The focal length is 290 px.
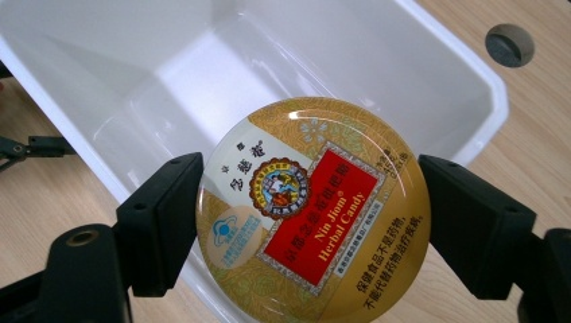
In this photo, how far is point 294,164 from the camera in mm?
81

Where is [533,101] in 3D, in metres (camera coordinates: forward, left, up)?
(0.281, -0.240, 0.058)

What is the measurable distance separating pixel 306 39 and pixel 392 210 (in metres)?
0.210

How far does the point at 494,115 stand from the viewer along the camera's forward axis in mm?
143

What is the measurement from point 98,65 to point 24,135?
0.120 m

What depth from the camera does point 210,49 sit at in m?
0.287

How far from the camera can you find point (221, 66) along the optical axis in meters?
0.284

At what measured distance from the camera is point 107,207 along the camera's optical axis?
0.258 m

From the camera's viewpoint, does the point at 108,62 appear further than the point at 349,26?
Yes

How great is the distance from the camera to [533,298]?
0.064 meters

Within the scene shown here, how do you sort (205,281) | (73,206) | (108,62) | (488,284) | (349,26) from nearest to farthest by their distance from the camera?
(488,284) < (205,281) < (349,26) < (108,62) < (73,206)

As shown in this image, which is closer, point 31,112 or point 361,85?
point 361,85

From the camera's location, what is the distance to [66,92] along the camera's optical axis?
19.1 centimetres

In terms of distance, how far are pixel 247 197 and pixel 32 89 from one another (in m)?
0.136

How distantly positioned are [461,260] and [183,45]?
0.281 meters

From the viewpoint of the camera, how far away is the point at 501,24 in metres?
0.298

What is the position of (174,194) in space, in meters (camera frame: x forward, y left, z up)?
(0.074, 0.028, -0.008)

